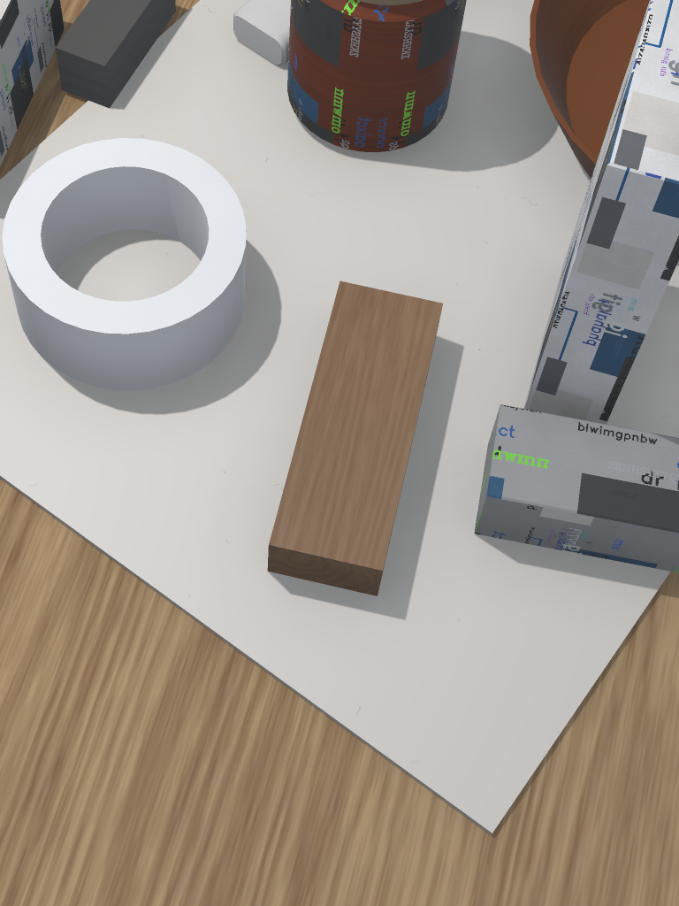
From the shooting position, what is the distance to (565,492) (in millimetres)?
628

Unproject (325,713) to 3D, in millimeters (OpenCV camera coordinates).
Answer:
(-6, 109, 617)

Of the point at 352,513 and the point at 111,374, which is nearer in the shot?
the point at 352,513

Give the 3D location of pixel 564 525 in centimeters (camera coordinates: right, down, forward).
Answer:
(9.7, 3.1, 63.5)

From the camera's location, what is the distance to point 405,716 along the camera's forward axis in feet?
2.023

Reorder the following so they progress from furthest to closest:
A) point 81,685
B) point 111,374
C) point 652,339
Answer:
point 652,339 → point 111,374 → point 81,685

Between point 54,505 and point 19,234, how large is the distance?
0.406 feet

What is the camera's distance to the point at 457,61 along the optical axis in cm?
79.4

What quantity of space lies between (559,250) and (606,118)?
90mm

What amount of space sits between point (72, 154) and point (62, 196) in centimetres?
2.2

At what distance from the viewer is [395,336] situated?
674 millimetres

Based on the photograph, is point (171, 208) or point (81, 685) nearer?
point (81, 685)

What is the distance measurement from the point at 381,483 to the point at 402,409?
3.9 cm

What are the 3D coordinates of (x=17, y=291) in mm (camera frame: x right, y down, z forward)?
(-145, -72, 659)

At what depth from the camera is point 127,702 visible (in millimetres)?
615

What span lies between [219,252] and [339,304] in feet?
0.198

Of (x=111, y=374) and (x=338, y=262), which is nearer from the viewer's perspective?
(x=111, y=374)

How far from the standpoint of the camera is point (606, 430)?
0.644m

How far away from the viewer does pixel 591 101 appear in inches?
30.74

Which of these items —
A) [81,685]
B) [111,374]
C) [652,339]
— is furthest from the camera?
[652,339]

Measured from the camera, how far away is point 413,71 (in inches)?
27.79

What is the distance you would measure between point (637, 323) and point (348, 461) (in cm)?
13.8

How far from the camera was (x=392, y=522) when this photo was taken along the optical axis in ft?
2.063
